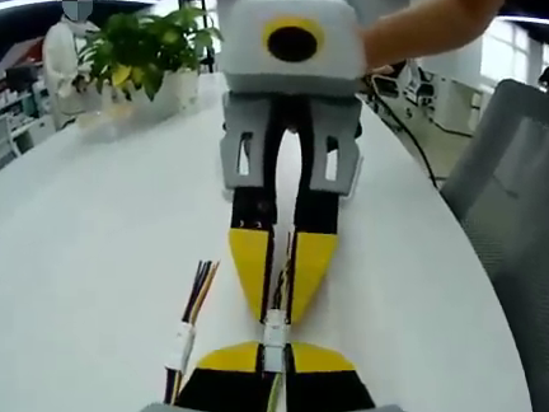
The spot at pixel x=425, y=186 or the spot at pixel x=280, y=350, farther from camera?
the spot at pixel x=425, y=186
Measure the spot at pixel x=425, y=186 to the spot at pixel x=123, y=129, straight line.
65.1 cm
Now determine: the spot at pixel x=399, y=155 or the spot at pixel x=123, y=129, which is farther from the camera?
the spot at pixel x=123, y=129
i need the depth for the spot at pixel x=482, y=289
15.9 cm
Tell me which of the spot at pixel x=109, y=34 and the spot at pixel x=450, y=59 is more distant from the lens.
the spot at pixel x=450, y=59
